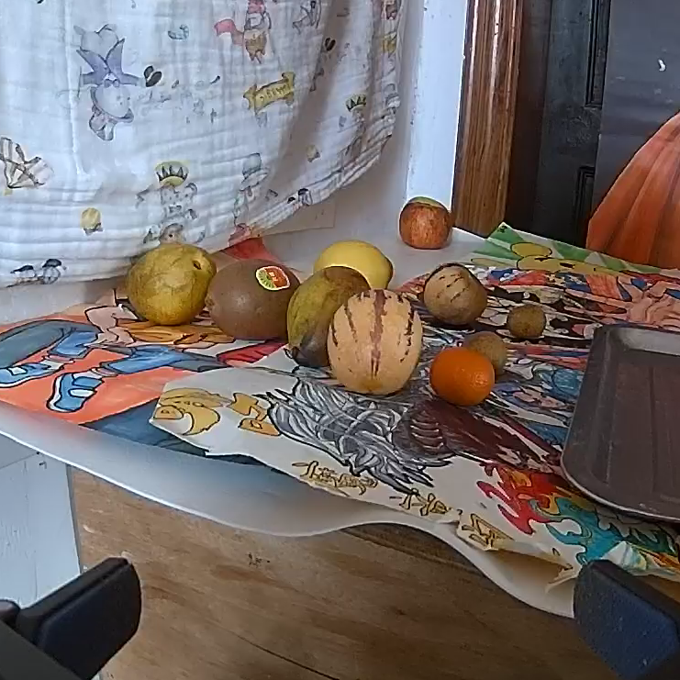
> Would choosing the kiwi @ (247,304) be an error if the request was for whichever of the kiwi and the apple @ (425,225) is further right in the image?
yes
> Turn this picture upside down. Is the apple then on the right or left of the kiwi?
left
